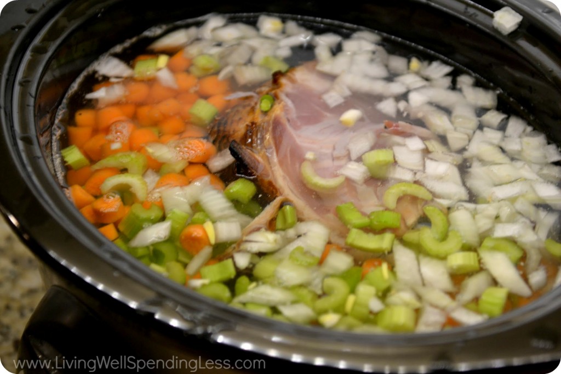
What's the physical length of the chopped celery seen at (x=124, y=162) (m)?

It measures roughly 0.03 metres.

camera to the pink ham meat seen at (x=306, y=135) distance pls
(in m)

Estimated at 0.46 metres.

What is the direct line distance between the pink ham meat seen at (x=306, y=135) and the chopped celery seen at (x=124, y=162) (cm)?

The distance is about 10 centimetres.

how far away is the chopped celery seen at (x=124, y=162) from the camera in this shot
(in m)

The camera is 0.43 metres from the chopped celery seen at (x=124, y=162).

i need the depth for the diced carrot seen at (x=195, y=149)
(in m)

The diced carrot seen at (x=195, y=149) sits about 0.45 metres away.

